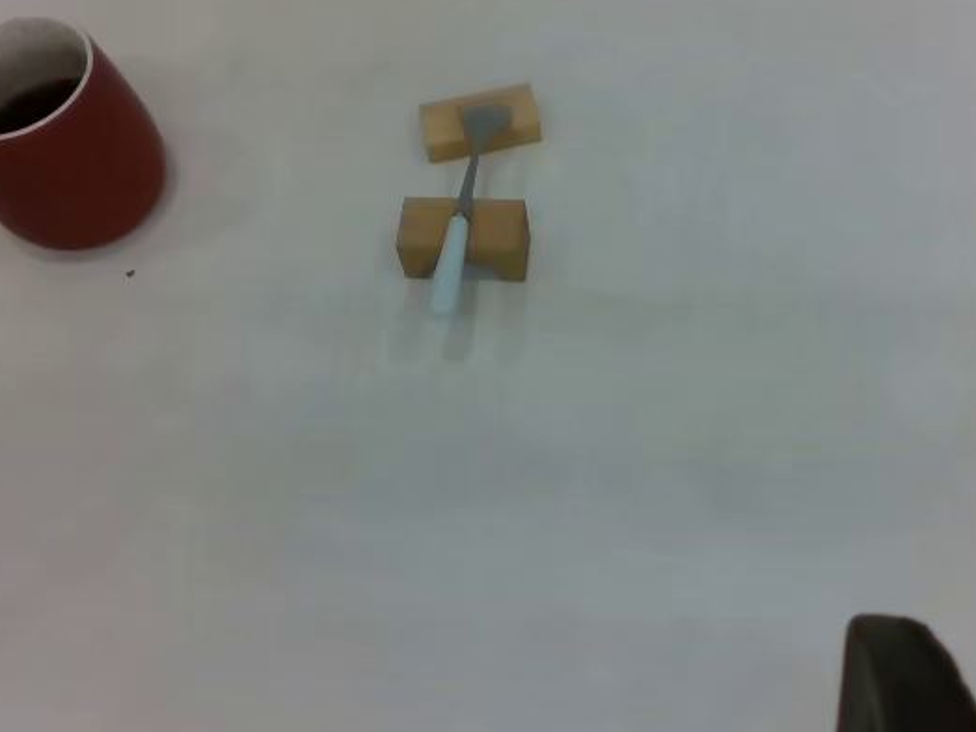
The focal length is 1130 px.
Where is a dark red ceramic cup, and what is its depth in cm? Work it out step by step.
Location: (71, 179)
Edges: (61, 23), (61, 248)
Size in pixels = 248 - 23 = 225 px
True size ~ 11.0 cm
Depth = focal length * true size / size in pixels = 1130 * 11.0 / 225 = 55.2 cm
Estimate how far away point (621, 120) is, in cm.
61.3
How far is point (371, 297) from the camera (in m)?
0.569
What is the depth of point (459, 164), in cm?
60.6
